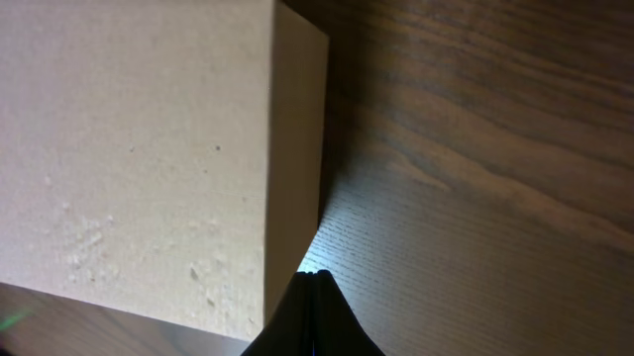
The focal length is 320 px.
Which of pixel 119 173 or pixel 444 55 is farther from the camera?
pixel 444 55

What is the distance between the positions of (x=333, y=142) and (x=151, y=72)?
12.0cm

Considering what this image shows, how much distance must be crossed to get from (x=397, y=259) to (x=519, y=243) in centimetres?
7.7

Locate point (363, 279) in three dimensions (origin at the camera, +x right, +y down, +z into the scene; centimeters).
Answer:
(3.6, 7.6, 23.6)

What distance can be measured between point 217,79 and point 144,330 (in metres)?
0.294

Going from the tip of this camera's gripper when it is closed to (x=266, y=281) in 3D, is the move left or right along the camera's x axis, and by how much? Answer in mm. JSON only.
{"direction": "left", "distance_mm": 19}

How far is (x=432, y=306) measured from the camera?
229 millimetres

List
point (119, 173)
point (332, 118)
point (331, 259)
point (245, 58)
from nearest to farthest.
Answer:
point (245, 58)
point (119, 173)
point (332, 118)
point (331, 259)

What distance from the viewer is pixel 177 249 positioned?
5.26 inches

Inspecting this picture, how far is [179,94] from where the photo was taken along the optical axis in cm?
11.9

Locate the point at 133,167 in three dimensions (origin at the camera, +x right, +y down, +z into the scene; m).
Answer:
(-0.074, -0.004, 0.131)

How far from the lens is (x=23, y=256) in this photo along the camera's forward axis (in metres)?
0.153

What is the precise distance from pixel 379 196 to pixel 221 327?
126 millimetres

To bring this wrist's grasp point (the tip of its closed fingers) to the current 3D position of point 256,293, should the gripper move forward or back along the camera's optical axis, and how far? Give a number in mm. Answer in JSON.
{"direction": "forward", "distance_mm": 36}

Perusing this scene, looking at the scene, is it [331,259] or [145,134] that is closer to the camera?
[145,134]

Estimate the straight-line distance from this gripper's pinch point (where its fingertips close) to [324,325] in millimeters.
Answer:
34

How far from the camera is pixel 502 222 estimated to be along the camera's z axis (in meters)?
0.202

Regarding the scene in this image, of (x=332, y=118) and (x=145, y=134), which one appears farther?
(x=332, y=118)

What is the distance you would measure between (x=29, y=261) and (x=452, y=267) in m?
0.241

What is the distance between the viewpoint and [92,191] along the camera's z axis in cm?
13.8

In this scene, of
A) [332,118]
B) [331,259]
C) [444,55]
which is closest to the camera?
[444,55]

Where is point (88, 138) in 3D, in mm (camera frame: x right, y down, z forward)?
(-93, -16, 132)

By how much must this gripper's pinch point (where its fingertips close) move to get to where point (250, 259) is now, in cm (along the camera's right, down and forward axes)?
(-2.5, -0.2, 3.3)

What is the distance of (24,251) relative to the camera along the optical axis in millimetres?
152

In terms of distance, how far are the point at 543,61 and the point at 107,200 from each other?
0.230 metres

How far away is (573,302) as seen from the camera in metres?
0.205

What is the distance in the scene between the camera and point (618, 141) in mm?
176
